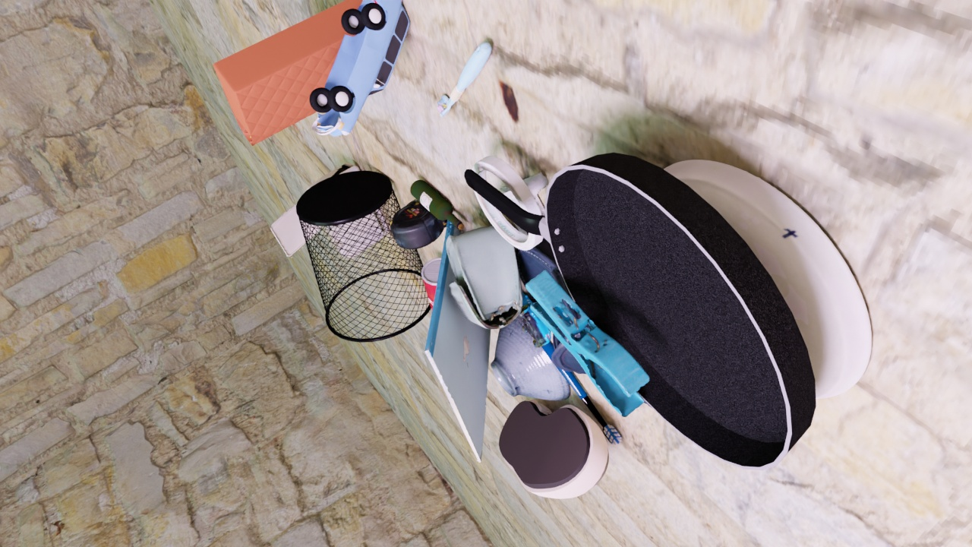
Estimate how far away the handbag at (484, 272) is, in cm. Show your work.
Edges: (484, 227), (484, 328)
True span across the line of sight: about 10.7 cm
Apparent span = 328 - 227 = 101 px
Focal length: about 700 px
Depth = focal length * true span / apparent span = 700 * 10.7 / 101 = 74.2 cm
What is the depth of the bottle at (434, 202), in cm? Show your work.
Edges: (411, 184), (464, 229)
True span across the line of sight: about 8.6 cm
Apparent span = sqrt((464 - 411)^2 + (229 - 184)^2) = 70 px
Depth = focal length * true span / apparent span = 700 * 8.6 / 70 = 86.0 cm
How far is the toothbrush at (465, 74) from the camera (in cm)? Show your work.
Edges: (492, 40), (439, 114)
True span across the line of sight: about 8.2 cm
Apparent span = sqrt((492 - 439)^2 + (114 - 40)^2) = 91 px
Depth = focal length * true span / apparent span = 700 * 8.2 / 91 = 63.1 cm
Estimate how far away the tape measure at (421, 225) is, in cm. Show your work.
Edges: (396, 212), (432, 242)
True span across the line of sight: about 6.1 cm
Apparent span = sqrt((432 - 396)^2 + (242 - 212)^2) = 47 px
Depth = focal length * true span / apparent span = 700 * 6.1 / 47 = 90.9 cm
